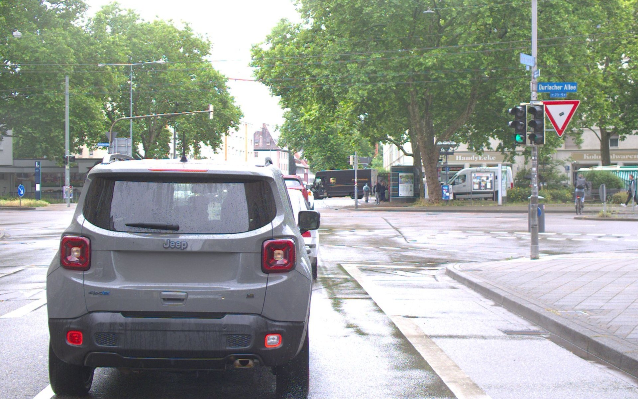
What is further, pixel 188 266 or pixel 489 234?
pixel 489 234

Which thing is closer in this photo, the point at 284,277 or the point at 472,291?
the point at 284,277

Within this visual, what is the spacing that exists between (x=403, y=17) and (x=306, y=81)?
349 inches

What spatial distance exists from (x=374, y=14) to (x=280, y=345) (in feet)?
189

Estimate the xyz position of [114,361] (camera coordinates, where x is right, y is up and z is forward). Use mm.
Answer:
(-1254, -1017, 7036)

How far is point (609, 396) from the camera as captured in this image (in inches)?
337

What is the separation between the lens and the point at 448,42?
76.7 m

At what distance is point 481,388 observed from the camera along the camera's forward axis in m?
8.57

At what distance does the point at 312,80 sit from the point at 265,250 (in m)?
60.4

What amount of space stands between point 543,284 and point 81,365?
10.2 meters

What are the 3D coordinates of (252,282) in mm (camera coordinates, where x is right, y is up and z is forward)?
(-401, -533, 7061)

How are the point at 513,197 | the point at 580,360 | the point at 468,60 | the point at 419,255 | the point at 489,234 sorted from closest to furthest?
the point at 580,360 < the point at 419,255 < the point at 489,234 < the point at 468,60 < the point at 513,197

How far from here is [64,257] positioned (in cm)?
712

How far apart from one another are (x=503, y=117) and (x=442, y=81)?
4.73 m

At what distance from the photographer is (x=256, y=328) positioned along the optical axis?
7104mm

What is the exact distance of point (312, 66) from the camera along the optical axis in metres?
67.5

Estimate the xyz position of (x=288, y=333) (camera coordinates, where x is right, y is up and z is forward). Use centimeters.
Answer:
(-17, -85, 705)

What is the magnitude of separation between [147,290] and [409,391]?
2.43 meters

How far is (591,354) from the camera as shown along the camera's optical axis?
10555 mm

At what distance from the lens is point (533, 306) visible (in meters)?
13.5

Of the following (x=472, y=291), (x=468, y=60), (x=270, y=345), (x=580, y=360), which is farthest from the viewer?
(x=468, y=60)

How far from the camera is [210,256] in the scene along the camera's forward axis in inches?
276

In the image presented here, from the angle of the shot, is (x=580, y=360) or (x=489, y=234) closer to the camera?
(x=580, y=360)
